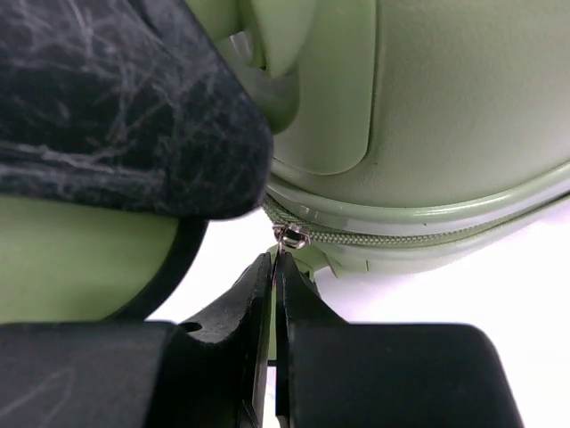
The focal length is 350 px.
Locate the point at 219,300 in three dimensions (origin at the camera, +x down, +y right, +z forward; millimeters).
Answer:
(23, -18, 94)

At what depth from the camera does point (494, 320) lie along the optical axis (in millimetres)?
205

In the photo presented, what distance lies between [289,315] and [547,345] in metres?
0.190

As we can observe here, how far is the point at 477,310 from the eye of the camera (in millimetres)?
210

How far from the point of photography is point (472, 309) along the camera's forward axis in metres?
0.211

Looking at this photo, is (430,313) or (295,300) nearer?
(295,300)

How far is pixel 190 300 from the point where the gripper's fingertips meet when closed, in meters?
0.133

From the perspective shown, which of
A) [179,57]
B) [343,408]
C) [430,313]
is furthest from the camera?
[430,313]

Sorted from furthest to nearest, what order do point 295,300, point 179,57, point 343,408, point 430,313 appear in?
point 430,313
point 295,300
point 179,57
point 343,408

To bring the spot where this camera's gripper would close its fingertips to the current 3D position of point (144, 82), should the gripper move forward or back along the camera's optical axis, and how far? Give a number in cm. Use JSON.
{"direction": "back", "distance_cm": 10.1}

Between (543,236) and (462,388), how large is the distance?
9.31 inches

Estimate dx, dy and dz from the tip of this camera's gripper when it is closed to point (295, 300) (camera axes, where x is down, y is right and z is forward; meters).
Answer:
(0.003, 0.007, -0.057)

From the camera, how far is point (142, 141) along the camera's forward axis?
5.1 centimetres

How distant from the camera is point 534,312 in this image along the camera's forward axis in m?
0.202

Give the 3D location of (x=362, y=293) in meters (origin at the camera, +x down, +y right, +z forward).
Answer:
(0.050, 0.050, 0.230)

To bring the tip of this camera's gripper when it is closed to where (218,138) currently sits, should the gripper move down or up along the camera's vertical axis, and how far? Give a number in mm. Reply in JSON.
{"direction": "up", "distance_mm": 31}

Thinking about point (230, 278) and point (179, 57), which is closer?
point (179, 57)

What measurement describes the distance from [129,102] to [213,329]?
0.046 metres

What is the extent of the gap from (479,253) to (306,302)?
17.6 centimetres

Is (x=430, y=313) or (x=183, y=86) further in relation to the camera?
(x=430, y=313)

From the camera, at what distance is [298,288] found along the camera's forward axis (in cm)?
10.2

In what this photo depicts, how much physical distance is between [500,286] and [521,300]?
0.49 inches

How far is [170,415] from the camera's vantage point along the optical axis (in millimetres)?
33

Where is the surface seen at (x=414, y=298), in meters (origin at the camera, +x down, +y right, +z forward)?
(0.051, 0.080, 0.221)

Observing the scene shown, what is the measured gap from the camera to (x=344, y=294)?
0.765 ft

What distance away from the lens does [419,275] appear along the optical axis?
0.226m
